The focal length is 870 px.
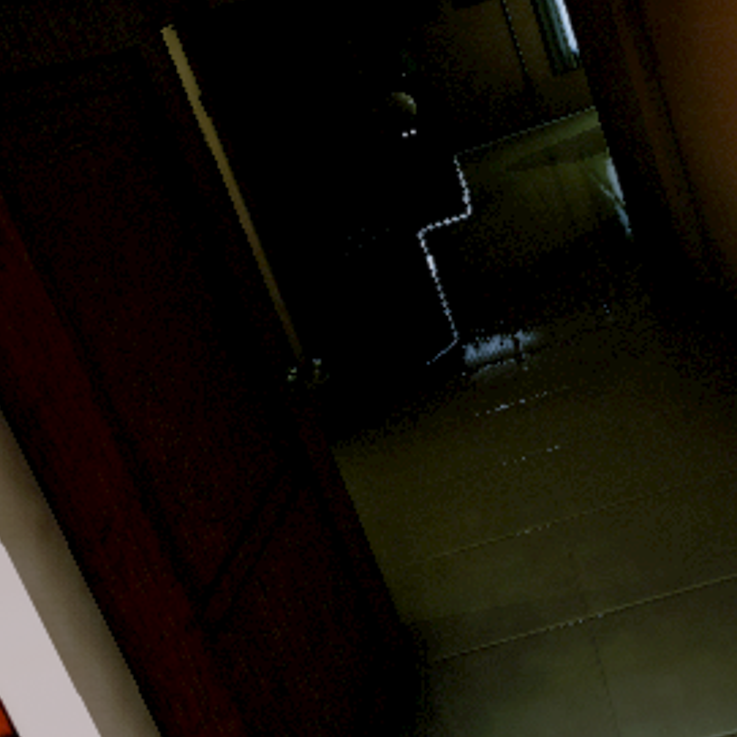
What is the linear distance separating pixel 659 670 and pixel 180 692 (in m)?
1.31

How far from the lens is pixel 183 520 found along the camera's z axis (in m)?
1.88

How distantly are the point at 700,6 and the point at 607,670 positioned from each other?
2097 millimetres

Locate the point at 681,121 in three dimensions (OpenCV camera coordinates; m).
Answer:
(1.37, -1.09, 3.61)

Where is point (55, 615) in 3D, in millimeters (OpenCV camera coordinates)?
(-504, 383, 1534)

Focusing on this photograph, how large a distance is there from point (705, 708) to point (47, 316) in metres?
1.79

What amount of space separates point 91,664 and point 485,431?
2.54m

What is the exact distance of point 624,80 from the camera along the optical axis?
4.51 metres

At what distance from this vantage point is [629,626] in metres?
2.58

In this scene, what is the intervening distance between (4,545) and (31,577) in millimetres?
80

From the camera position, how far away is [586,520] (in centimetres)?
308

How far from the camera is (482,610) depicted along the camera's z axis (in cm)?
289

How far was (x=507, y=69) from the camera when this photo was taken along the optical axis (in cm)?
1038

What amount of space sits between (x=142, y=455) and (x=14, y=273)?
1.53 ft

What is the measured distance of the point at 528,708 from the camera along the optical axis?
2.47m

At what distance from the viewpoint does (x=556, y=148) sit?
8950mm

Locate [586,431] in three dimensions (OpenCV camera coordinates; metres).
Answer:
(0.89, 0.22, 3.60)

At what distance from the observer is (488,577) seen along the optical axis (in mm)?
3017
